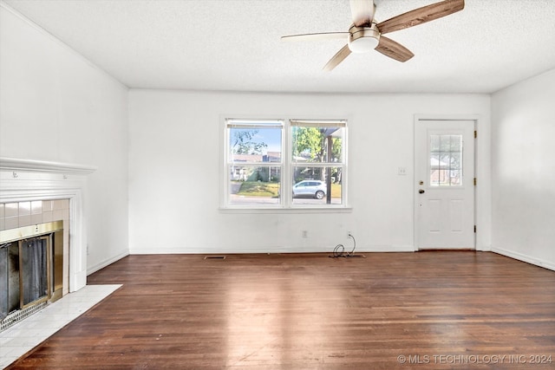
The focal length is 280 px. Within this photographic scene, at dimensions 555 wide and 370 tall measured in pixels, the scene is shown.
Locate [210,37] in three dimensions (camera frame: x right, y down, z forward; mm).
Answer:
(-652, -1431, 2684)

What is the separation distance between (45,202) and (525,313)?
422cm

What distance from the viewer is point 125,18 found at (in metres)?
2.39

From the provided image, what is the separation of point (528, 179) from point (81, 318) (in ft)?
17.5

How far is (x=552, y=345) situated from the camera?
73.0 inches

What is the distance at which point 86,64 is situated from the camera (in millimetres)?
3219

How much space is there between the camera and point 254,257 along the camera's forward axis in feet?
13.2

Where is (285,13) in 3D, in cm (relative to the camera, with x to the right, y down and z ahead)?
(7, -143, 230)

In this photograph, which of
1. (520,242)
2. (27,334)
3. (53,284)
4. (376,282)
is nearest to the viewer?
(27,334)

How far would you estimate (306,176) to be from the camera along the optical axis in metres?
4.42

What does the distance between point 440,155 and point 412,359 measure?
360 cm

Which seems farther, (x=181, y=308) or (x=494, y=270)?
(x=494, y=270)

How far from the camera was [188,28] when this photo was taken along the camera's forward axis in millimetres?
2521

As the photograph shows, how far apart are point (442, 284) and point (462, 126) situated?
2735 mm

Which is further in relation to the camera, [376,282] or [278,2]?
[376,282]

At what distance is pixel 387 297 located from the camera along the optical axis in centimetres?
262

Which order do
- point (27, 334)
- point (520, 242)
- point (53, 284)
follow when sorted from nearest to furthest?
point (27, 334), point (53, 284), point (520, 242)

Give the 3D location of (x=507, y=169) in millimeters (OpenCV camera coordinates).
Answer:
(3403, -231, 4086)

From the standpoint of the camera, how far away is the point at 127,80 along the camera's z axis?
3.85 m

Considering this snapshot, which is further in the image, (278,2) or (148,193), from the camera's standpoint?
(148,193)

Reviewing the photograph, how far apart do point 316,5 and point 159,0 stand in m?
1.23

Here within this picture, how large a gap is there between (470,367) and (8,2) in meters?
4.16

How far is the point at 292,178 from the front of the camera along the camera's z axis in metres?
4.38
